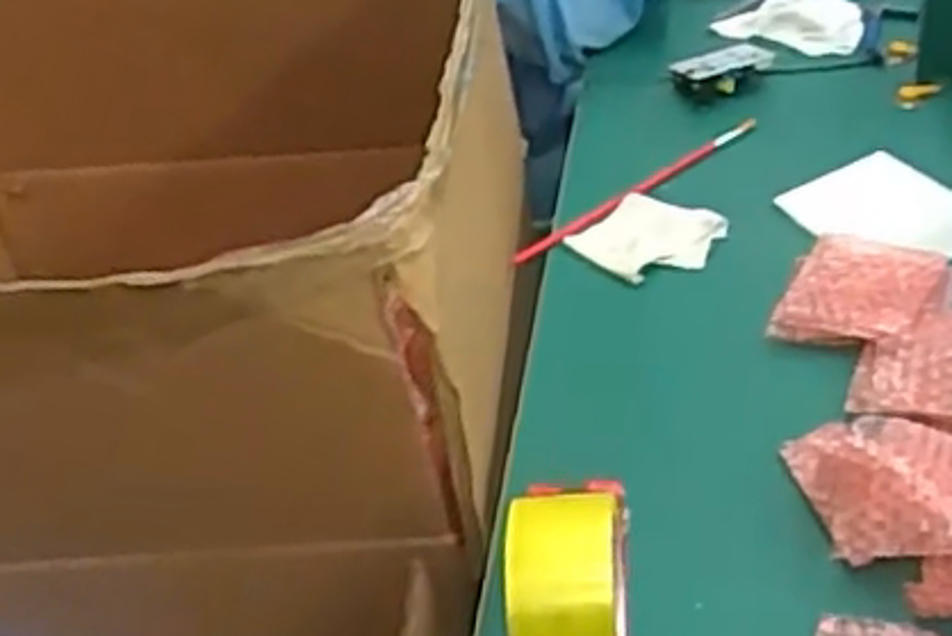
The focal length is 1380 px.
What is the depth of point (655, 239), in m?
1.068
